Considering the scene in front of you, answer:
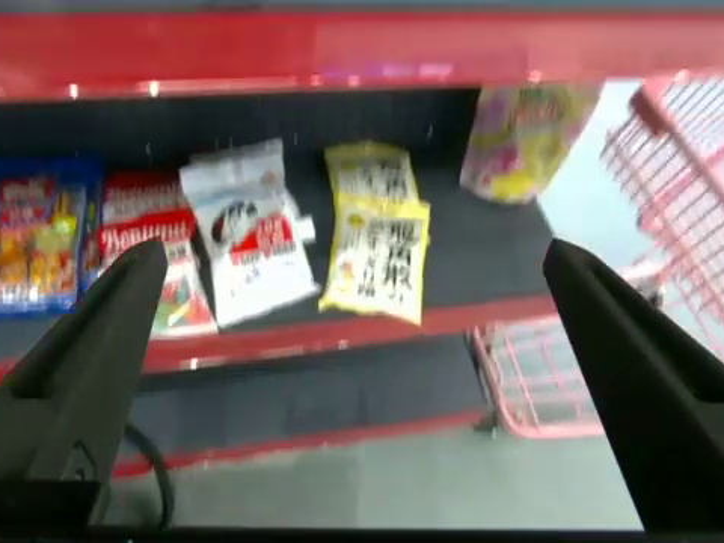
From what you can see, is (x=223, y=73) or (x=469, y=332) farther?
(x=469, y=332)

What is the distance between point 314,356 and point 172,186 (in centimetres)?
48.9

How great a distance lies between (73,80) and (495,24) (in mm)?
244

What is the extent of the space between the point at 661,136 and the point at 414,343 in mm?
609

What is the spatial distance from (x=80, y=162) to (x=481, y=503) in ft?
3.249

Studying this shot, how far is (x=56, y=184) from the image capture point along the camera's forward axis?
628 millimetres

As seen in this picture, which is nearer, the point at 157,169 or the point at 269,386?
the point at 157,169

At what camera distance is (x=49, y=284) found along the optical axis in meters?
0.561

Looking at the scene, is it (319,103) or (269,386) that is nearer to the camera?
(319,103)

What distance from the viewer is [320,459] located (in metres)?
1.031

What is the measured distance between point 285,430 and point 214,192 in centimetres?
51.5

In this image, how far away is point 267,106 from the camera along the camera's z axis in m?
0.701

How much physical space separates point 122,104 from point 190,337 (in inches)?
12.89

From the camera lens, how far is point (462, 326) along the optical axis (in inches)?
28.18

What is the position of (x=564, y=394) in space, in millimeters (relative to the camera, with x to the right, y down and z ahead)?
(471, 289, 1205)

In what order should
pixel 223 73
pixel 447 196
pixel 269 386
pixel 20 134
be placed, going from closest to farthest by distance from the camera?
pixel 223 73 → pixel 20 134 → pixel 447 196 → pixel 269 386

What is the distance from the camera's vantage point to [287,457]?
40.05 inches

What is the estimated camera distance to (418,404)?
1.024 metres

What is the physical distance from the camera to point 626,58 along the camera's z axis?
1.128 ft

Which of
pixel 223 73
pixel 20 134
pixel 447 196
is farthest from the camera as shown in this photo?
pixel 447 196

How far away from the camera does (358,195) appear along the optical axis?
0.728 meters

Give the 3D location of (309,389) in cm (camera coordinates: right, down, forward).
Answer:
(-10.7, 24.0, 99.2)

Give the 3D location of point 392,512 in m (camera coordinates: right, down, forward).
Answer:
(0.061, 0.491, 1.013)
